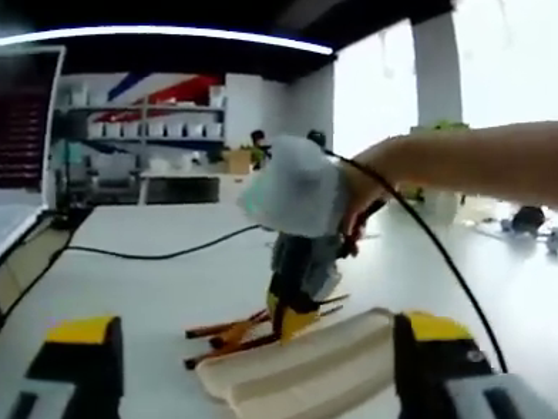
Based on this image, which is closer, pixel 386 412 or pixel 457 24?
pixel 386 412

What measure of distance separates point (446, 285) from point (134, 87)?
542.8 cm

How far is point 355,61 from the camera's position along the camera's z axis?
3.874 meters

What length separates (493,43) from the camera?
1946mm

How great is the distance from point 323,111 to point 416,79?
2036 mm

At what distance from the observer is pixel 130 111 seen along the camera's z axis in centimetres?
444.5

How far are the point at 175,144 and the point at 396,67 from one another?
3631mm

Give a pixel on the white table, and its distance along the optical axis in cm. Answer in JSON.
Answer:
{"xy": [151, 278], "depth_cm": 42.2}

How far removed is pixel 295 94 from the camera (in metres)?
5.448

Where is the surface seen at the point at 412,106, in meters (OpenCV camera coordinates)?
(1.566, -1.165, 3.065)

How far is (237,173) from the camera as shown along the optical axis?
10.189 ft

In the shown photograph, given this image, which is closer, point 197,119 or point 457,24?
point 457,24

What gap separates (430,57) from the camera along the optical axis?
8.580ft

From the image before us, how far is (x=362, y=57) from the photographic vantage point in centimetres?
372.8

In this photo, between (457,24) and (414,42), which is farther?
(414,42)

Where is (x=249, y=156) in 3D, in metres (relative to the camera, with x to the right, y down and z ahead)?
(-0.308, -0.565, 3.109)

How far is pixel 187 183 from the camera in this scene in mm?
3644

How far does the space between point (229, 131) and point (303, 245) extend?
509.6 cm
